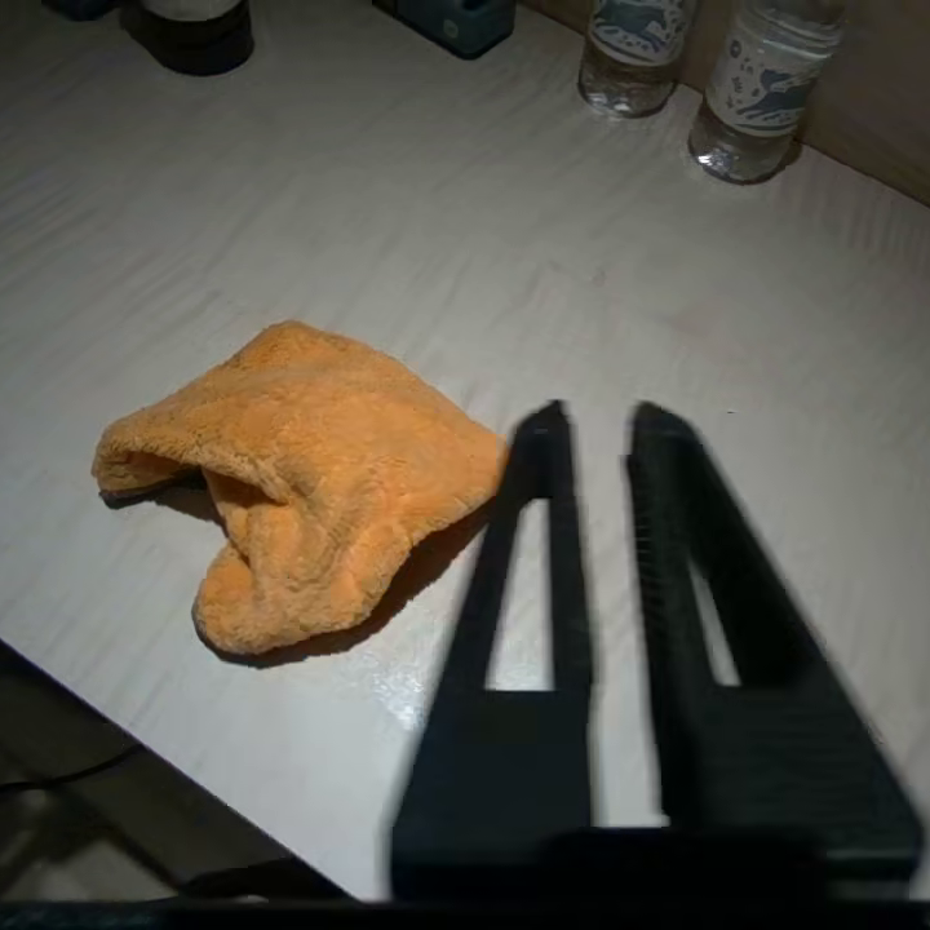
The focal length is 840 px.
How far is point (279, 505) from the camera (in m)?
0.348
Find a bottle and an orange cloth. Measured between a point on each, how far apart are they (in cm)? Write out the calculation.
Bottle: pixel (780, 43), depth: about 45.9 cm
Orange cloth: pixel (350, 463), depth: about 33.5 cm
Difference in the image plane: about 31.3 cm
Depth difference = 45.9 - 33.5 = 12.4 cm
Straight-line distance = sqrt(difference in the image plane^2 + depth difference^2) = sqrt(31.3^2 + 12.4^2) = 33.7 cm
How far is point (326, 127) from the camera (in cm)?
52.1
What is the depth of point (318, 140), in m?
0.514
